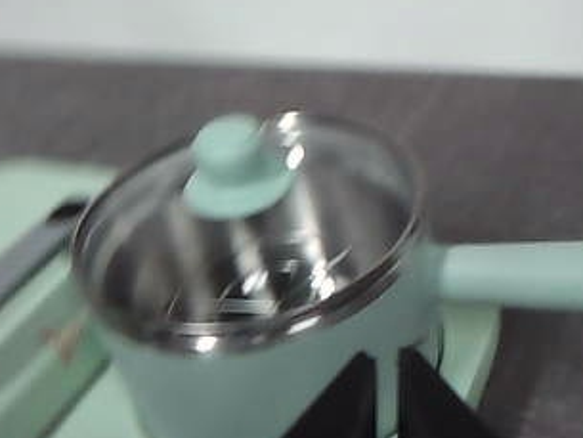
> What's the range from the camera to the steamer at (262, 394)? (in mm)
Looks like 347mm.
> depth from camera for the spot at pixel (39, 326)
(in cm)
43.7cm from the camera.
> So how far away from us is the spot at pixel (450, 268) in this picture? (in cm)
Its depth is about 37.7cm.
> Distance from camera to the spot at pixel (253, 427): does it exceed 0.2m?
yes
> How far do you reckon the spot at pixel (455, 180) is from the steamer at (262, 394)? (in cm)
Around 32.8cm.
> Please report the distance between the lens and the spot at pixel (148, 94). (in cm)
Looks like 84.6cm.
